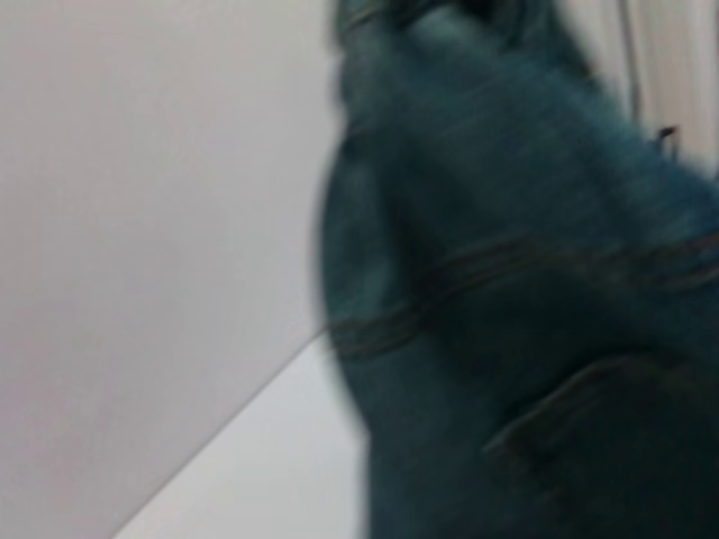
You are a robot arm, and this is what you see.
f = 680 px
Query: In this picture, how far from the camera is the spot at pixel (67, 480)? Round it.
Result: Approx. 0.34 meters.
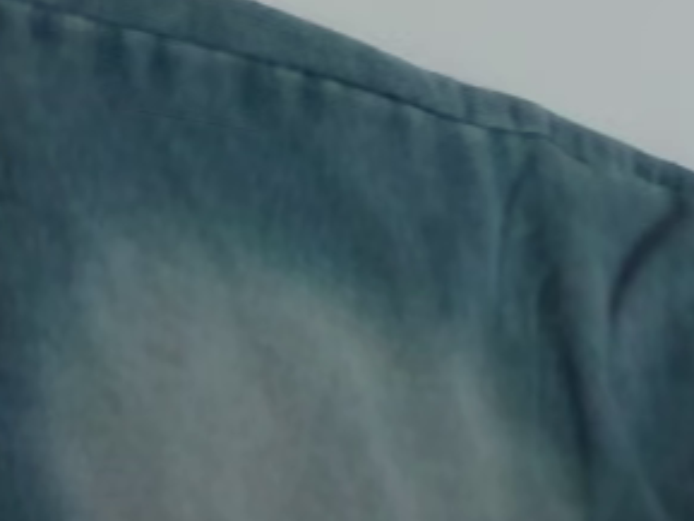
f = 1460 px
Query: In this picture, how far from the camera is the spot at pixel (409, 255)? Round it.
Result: Approx. 0.38 meters.
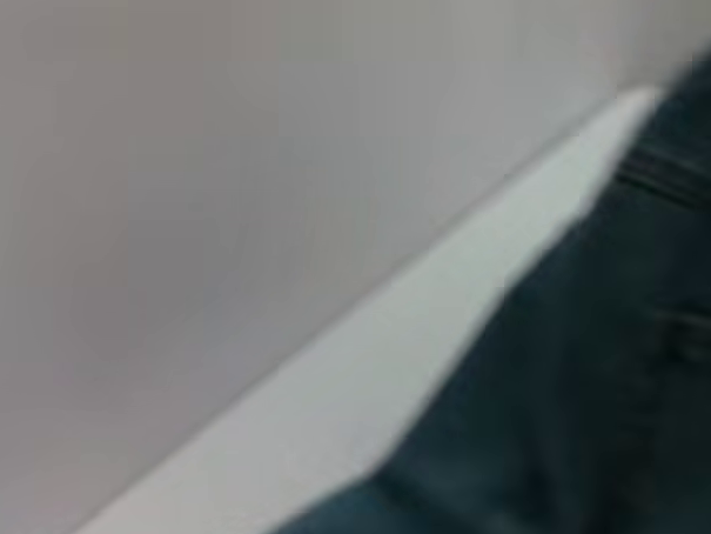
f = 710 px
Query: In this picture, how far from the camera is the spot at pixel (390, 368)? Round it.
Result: Approx. 0.37 meters.
